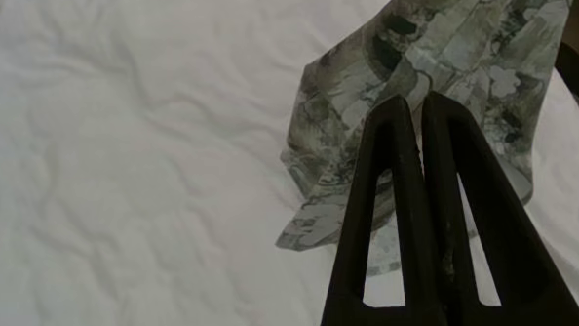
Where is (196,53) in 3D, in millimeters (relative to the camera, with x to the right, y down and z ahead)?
(-116, -139, 819)

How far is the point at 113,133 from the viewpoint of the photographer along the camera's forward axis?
2.516ft

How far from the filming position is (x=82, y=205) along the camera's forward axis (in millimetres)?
731

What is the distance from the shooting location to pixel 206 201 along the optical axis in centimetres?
74.8

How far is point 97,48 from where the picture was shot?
0.805m

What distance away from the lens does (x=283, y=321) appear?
70.9cm

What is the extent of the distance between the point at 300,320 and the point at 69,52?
1.396 feet

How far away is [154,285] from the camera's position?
706 mm

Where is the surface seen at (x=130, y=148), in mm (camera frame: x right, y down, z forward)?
(-183, -17, 762)

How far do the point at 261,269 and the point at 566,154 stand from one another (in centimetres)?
44.5

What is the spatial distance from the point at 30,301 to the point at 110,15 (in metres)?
0.358

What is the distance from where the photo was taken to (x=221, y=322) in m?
0.701

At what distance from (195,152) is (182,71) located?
11.0 centimetres

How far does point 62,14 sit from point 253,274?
403mm

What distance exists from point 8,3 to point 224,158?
33.0 cm

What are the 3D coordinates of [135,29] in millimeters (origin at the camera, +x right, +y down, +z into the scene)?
(-191, -168, 819)

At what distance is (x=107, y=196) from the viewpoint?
736mm

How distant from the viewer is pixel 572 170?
82.7cm
